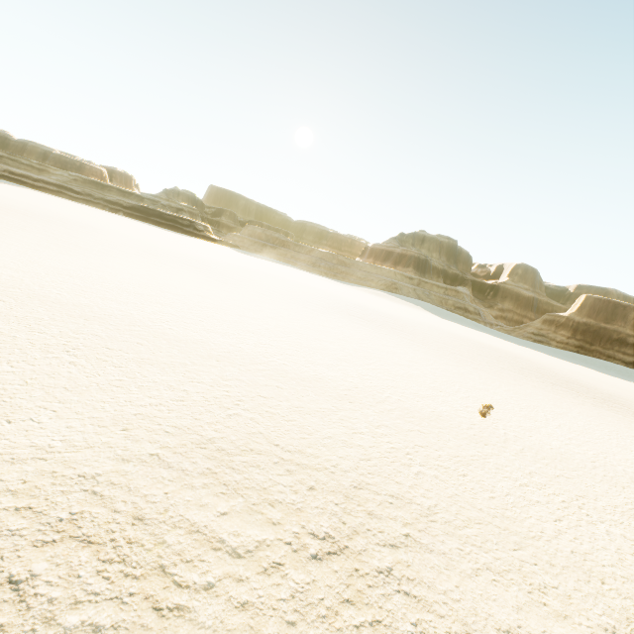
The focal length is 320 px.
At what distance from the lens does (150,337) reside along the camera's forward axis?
8.66 meters

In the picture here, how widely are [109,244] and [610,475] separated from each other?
1225 inches

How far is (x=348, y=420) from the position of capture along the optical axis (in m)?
7.31

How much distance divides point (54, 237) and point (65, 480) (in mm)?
22898

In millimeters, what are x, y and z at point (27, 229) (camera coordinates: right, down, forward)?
(-18453, -5583, 20188)

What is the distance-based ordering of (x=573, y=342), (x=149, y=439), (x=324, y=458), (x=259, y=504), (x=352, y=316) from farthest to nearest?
(x=573, y=342) → (x=352, y=316) → (x=324, y=458) → (x=149, y=439) → (x=259, y=504)

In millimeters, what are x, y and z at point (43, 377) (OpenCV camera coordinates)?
(-4698, 1045, 5438)

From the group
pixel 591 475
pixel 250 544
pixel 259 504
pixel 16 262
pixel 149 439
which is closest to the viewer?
pixel 250 544

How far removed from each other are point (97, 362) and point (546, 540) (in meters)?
8.81

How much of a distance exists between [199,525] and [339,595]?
1.68 metres

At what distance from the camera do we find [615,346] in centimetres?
7025

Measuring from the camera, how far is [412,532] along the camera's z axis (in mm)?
4484

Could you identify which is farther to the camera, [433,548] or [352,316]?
[352,316]

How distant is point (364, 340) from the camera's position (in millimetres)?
17484

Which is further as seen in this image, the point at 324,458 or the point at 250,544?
the point at 324,458

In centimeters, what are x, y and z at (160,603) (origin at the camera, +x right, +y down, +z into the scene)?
(-136, 250, 277)

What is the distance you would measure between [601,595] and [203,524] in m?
5.49

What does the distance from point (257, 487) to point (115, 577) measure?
1851mm

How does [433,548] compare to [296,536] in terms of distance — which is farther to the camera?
[433,548]

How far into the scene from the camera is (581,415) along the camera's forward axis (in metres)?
15.2

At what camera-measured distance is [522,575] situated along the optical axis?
4.32m

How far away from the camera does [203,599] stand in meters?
2.89

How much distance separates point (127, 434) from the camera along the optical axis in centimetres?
470
